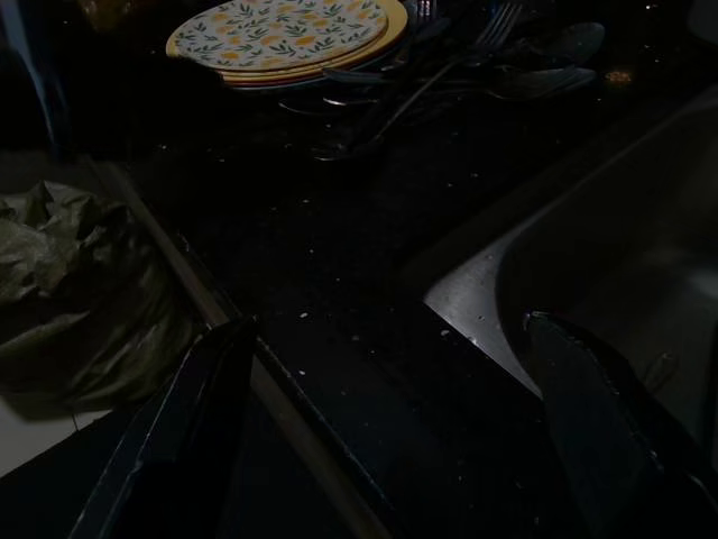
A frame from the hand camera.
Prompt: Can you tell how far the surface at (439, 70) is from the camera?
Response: 34.1 centimetres

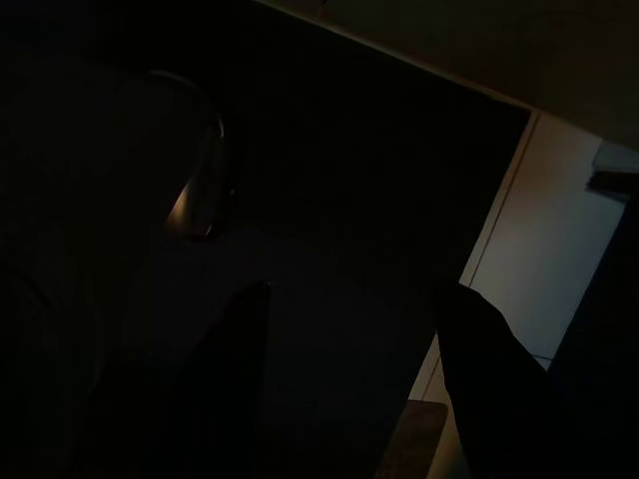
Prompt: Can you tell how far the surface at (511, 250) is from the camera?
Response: 67.9 centimetres

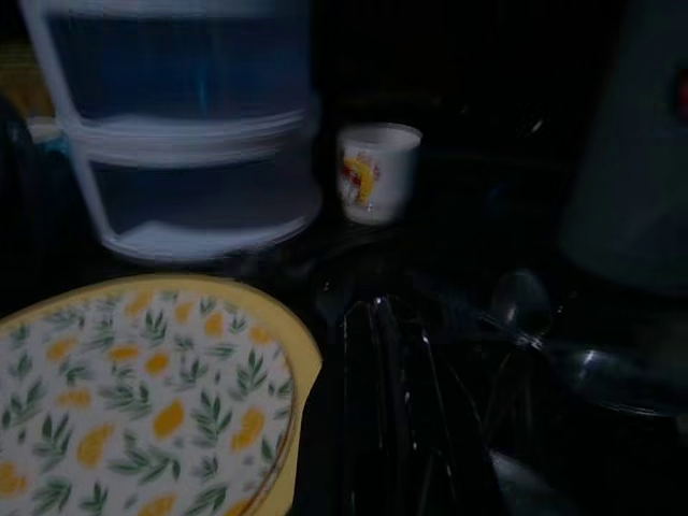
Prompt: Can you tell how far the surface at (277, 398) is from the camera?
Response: 22.2 centimetres

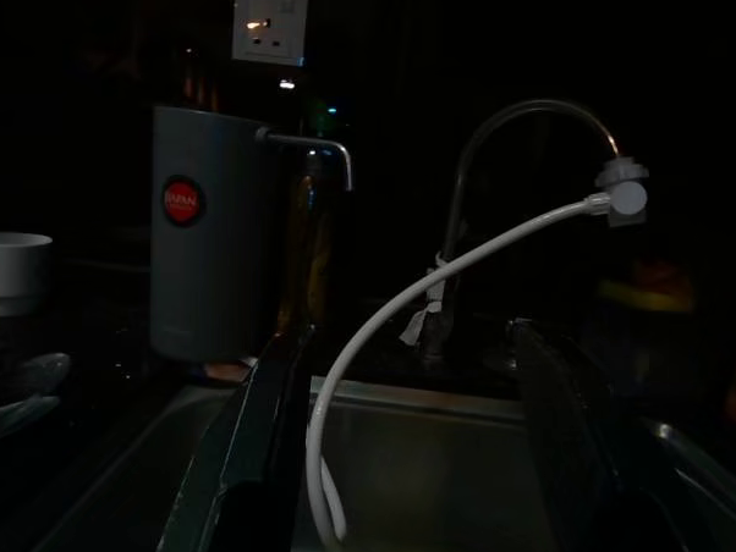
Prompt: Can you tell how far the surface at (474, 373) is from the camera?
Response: 55.3 centimetres

